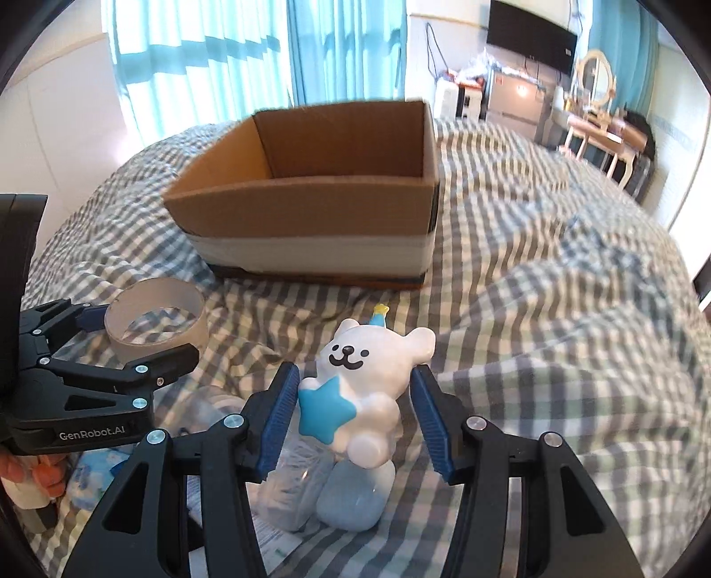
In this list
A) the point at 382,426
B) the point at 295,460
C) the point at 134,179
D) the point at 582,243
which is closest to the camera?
the point at 382,426

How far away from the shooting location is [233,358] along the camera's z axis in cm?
19.0

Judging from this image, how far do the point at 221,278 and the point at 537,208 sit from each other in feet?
1.219

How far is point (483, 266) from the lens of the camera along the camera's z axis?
214 millimetres

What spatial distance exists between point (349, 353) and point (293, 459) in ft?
0.242

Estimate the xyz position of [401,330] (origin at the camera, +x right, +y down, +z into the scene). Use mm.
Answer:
(35, 24, 204)

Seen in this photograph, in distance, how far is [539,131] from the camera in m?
1.317

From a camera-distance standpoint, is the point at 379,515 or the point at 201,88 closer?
the point at 379,515

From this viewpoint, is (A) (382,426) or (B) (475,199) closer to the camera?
(A) (382,426)

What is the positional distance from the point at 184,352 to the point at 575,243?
14.77 inches

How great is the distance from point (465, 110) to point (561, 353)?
1771 mm

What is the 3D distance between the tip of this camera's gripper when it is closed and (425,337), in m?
0.037

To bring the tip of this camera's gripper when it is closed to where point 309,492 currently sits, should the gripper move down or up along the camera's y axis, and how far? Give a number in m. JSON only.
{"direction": "down", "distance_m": 0.068}

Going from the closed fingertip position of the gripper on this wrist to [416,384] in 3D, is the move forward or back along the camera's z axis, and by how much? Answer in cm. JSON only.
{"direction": "back", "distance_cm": 2.5}

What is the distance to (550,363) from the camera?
12.1 centimetres

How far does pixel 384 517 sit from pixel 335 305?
0.161 metres

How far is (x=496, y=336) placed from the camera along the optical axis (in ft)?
0.529

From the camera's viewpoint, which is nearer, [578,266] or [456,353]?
[456,353]

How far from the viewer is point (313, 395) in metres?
0.102

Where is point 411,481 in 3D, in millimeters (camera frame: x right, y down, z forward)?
(30, 95, 118)

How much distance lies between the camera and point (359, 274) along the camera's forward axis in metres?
0.219

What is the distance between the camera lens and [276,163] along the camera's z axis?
32.8 centimetres

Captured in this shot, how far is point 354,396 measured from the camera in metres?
0.102

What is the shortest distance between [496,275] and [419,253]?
3.09 inches

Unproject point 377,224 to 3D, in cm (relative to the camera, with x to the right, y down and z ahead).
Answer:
(1.4, -4.8, 17.4)

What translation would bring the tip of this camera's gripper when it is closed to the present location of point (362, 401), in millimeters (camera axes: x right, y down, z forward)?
(2, 3, -29)

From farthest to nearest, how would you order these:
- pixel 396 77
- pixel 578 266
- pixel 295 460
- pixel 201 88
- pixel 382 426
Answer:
pixel 396 77
pixel 201 88
pixel 578 266
pixel 295 460
pixel 382 426
